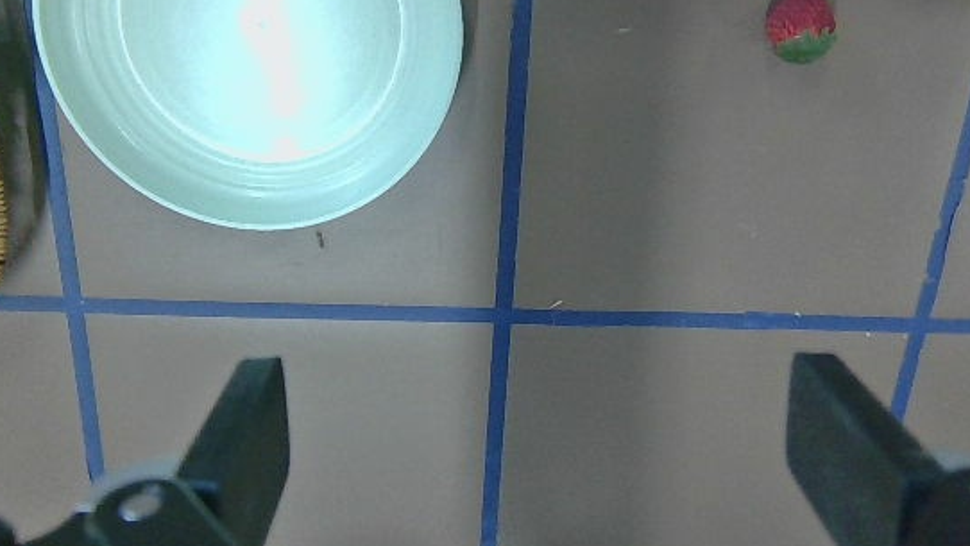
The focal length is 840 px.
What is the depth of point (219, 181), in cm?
42.2
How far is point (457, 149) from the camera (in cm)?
43.5
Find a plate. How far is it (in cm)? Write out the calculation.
Position in the image: (249, 11)
Edges: (34, 16), (460, 16)
Apparent span = 460 - 34 = 426 px
Real span: about 19.5 cm
Depth = focal length * real span / apparent span = 840 * 19.5 / 426 = 38.5 cm
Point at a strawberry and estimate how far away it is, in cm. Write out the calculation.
Position in the image: (802, 20)
Edges: (768, 35), (831, 11)
Apparent span = sqrt((831 - 768)^2 + (35 - 11)^2) = 67 px
Real span: about 3.0 cm
Depth = focal length * real span / apparent span = 840 * 3.0 / 67 = 37.6 cm
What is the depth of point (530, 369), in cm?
48.4
